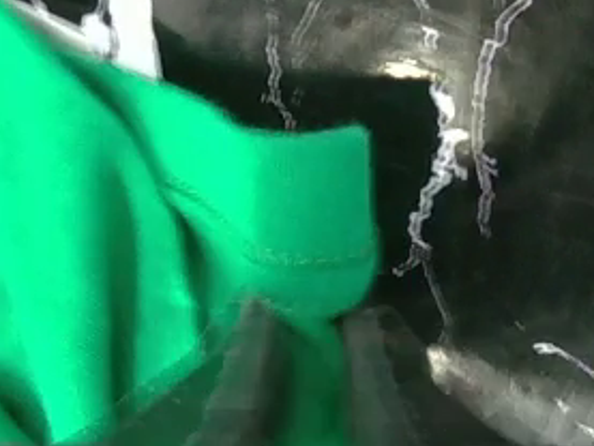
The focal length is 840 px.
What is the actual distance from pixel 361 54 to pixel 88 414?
0.080 metres

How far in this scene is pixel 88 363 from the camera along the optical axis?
0.498 feet

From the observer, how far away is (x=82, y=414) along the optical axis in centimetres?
15.3

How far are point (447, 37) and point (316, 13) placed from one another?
2.3 centimetres

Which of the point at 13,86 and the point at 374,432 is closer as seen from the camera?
the point at 374,432

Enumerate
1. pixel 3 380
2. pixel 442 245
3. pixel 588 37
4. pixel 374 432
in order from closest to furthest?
pixel 374 432 < pixel 588 37 < pixel 442 245 < pixel 3 380

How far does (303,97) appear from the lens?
144 mm

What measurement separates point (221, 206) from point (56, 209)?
1.28 inches

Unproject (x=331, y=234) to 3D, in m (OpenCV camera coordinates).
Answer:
(0.005, 0.002, 0.128)

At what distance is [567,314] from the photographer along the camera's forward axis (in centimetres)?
13.6

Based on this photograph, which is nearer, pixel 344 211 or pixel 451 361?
pixel 344 211

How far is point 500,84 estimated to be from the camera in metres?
0.128

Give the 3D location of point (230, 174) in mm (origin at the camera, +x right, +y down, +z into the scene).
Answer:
(-10, -8, 130)

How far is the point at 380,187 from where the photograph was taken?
0.143 meters

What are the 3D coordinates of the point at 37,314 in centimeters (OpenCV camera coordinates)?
(-4.7, 1.6, 15.4)

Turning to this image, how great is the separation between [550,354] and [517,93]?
0.145ft

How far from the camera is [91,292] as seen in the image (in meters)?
0.149

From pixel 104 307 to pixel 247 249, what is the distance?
0.114 ft

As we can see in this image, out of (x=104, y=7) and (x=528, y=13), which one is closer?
(x=528, y=13)

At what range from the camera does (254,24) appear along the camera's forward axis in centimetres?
14.4

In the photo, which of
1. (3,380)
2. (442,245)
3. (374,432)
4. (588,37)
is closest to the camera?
(374,432)

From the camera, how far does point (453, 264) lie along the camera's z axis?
0.465 ft
